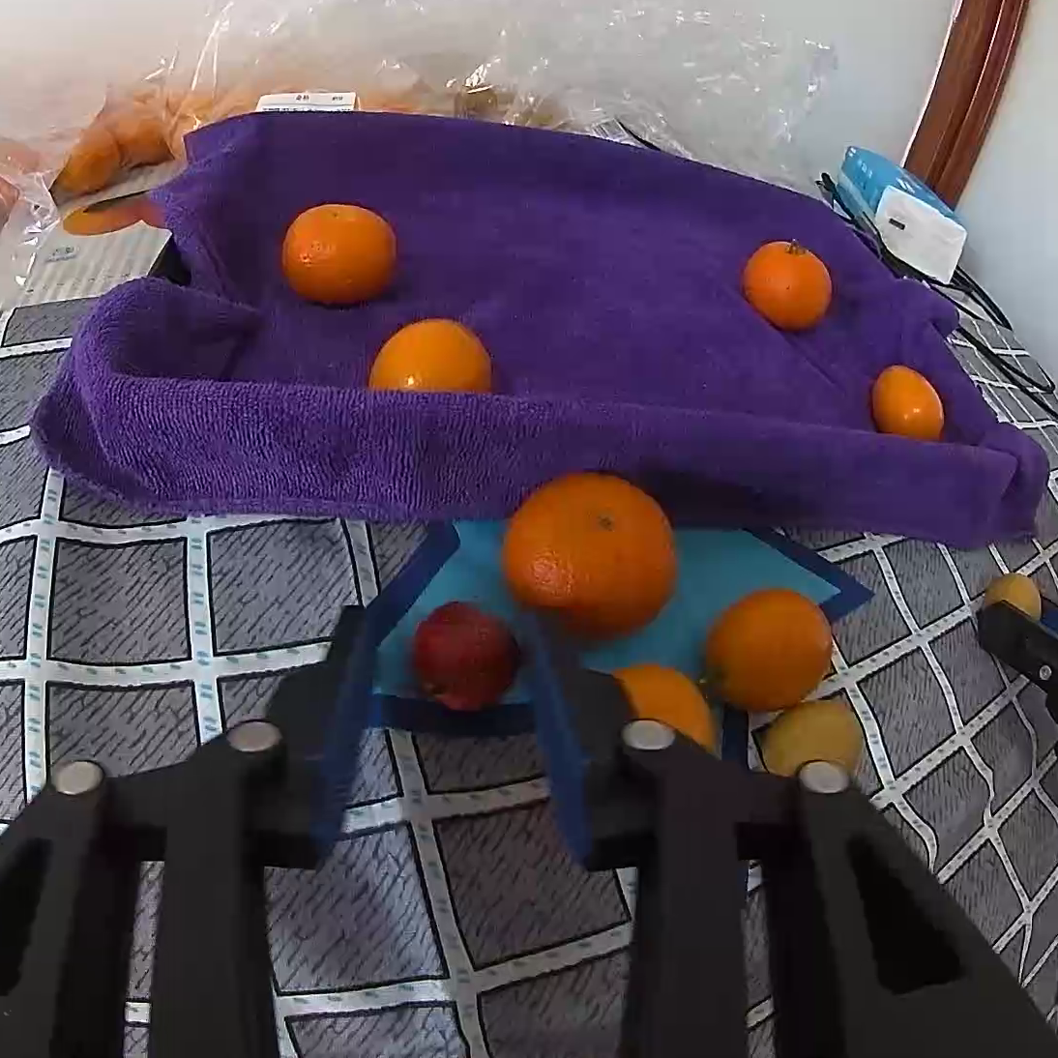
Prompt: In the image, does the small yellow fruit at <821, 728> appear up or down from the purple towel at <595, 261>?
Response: down

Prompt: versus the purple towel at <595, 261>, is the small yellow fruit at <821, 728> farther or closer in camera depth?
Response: closer

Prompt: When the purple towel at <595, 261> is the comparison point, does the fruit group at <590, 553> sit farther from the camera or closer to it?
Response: closer

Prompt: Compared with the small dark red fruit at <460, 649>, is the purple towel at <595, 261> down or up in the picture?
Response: up

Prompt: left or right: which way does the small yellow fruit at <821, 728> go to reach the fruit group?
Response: left

